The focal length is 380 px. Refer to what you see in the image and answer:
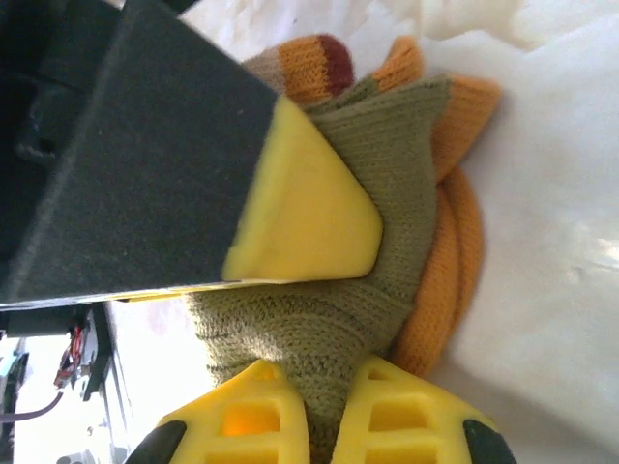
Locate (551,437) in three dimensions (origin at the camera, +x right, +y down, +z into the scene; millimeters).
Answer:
(48, 40, 75)

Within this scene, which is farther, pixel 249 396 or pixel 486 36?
pixel 486 36

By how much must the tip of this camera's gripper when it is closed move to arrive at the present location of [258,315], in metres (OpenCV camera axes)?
(-0.012, -0.018, -0.009)

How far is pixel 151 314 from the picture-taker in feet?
0.82

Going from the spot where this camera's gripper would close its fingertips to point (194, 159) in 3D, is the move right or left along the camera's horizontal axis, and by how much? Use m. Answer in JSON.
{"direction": "left", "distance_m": 0.019}

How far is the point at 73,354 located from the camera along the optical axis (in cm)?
37.4

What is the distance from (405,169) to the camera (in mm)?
84

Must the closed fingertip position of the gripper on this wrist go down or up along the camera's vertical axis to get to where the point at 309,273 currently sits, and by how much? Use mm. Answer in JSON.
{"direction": "up", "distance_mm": 28}

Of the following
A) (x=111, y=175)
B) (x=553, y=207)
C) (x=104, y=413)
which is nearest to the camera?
(x=111, y=175)

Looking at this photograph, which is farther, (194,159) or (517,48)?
(517,48)

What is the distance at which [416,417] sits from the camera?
6.9cm

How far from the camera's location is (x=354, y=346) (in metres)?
0.08

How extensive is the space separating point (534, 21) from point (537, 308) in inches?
2.59

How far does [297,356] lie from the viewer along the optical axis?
0.252ft

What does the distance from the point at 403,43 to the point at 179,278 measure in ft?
0.29

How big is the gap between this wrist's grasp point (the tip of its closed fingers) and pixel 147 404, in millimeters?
191

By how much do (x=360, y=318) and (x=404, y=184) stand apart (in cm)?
3.2

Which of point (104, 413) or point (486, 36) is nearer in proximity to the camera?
point (486, 36)

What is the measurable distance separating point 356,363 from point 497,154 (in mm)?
59

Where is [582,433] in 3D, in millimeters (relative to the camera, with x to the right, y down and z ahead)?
(52, 37, 71)

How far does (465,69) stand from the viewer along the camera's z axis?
0.10m

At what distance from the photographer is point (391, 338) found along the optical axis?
9.0cm

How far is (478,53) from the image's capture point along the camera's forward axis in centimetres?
9.7

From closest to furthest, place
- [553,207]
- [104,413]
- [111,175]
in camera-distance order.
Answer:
[111,175], [553,207], [104,413]

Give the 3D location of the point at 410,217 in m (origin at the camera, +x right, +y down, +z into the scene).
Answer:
(0.023, -0.004, 0.088)

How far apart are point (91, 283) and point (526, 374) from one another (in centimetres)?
8.5

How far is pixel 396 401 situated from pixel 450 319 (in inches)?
1.09
